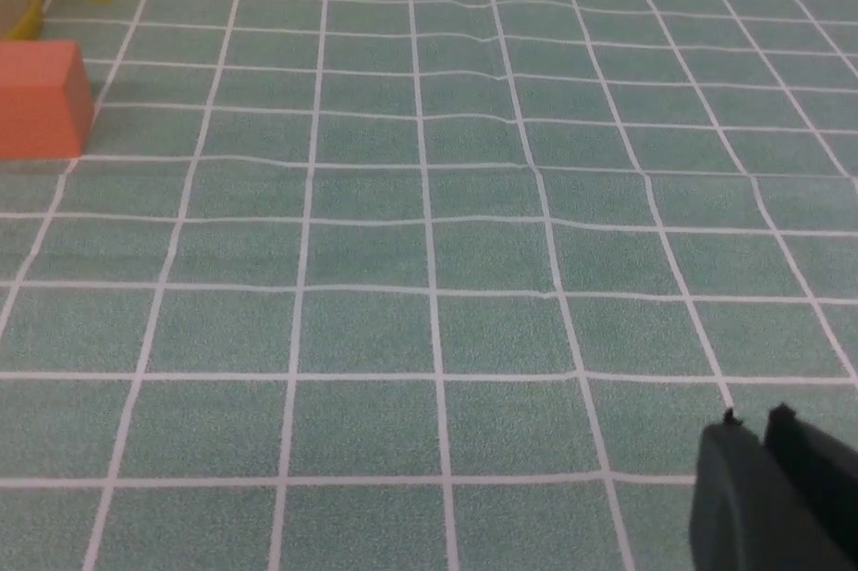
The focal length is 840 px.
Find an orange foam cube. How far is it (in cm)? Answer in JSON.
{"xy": [31, 87], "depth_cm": 32.6}
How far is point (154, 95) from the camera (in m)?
0.389
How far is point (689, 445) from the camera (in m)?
0.259
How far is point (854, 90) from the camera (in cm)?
42.4
